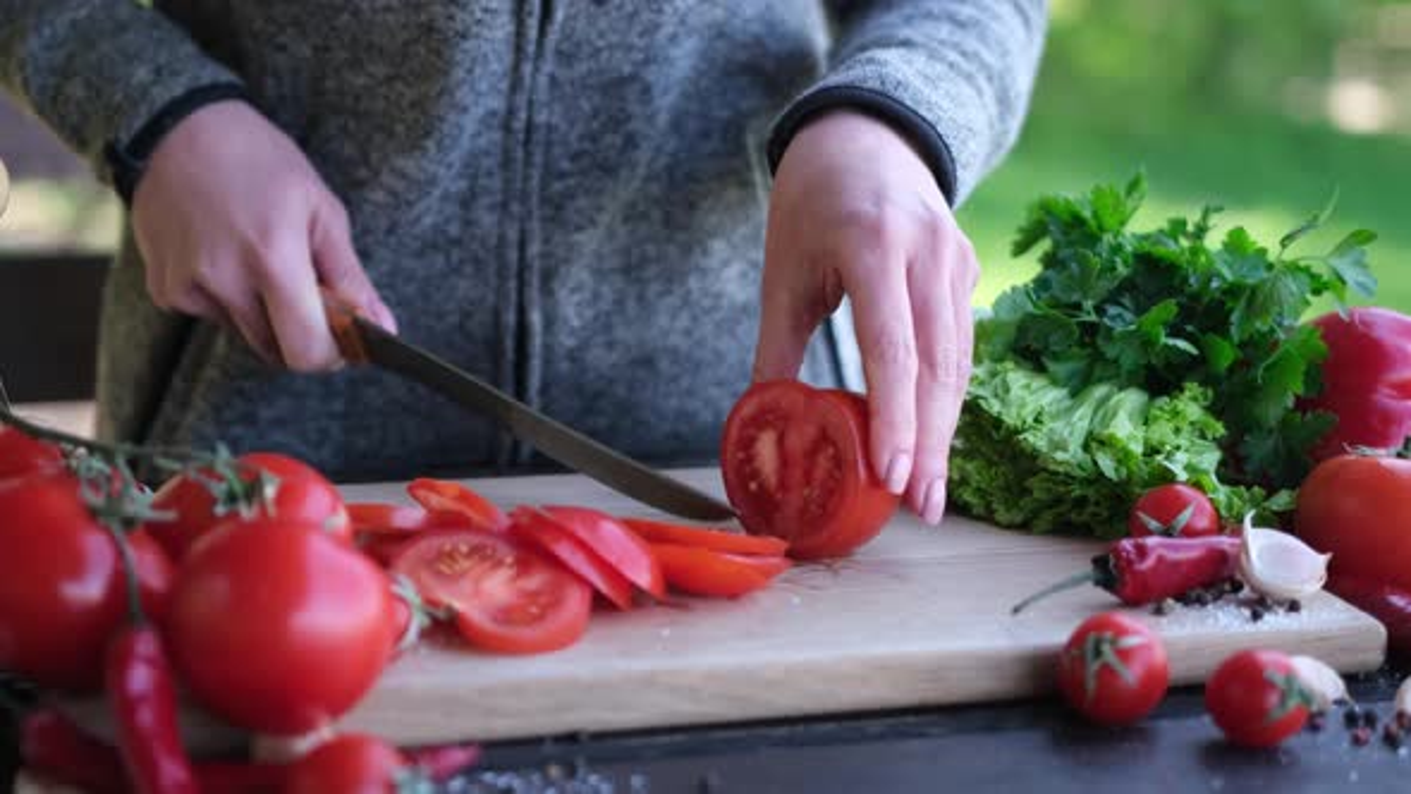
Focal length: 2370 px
Which is at less depth: the tomato at (278,625) or the knife at (515,417)?
=> The tomato.
Find how much deeper the spot at pixel (1354,391) is than the sliced tomato at (498,589) in this image. (in centimeters) Spell it out.
=> Sixteen centimetres.
Compute the depth of the red chili pepper at (1153,567) in camera coordinates. (in centimeters) Spell it out.
=> Ninety-five centimetres.
I'm trying to figure out how much farther back the parsley bunch at (1182,319) is than the spot at pixel (668,634). Any idea? (in centimeters) Spell it out.
=> Seventeen centimetres.
